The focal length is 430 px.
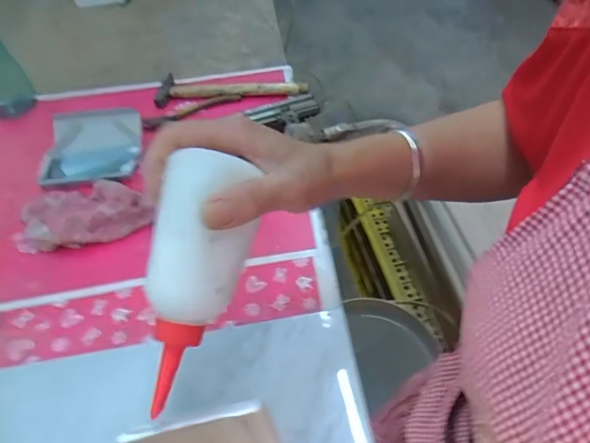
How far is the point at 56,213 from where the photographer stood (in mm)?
558

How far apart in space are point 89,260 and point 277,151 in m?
0.349

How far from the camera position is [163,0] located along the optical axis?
1006mm

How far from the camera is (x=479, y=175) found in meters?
0.356

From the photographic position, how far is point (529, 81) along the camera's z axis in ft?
1.019

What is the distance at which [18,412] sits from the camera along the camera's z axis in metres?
0.391

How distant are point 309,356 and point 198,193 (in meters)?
0.227

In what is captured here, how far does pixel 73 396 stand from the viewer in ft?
1.306

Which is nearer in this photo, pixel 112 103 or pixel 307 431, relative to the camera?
pixel 307 431

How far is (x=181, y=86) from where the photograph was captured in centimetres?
75.0

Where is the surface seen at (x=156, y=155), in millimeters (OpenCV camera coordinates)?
(-84, -40, 273)

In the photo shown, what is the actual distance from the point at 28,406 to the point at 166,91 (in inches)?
19.63

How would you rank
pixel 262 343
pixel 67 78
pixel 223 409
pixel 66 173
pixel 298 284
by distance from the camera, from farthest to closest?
pixel 67 78 → pixel 66 173 → pixel 298 284 → pixel 262 343 → pixel 223 409

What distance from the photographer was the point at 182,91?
2.401 feet

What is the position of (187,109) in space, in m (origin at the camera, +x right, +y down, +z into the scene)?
(-0.171, -0.179, 0.713)

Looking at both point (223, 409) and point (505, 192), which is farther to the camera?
point (505, 192)

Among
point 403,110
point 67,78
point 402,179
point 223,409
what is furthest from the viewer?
point 403,110

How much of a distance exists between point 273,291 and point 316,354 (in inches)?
3.62

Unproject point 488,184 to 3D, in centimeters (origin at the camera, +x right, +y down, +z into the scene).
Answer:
(16.9, -3.2, 36.3)

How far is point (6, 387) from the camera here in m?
0.414

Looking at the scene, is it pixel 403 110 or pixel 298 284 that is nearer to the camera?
pixel 298 284

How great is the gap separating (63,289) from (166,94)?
0.358 meters

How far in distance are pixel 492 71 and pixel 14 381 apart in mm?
2140
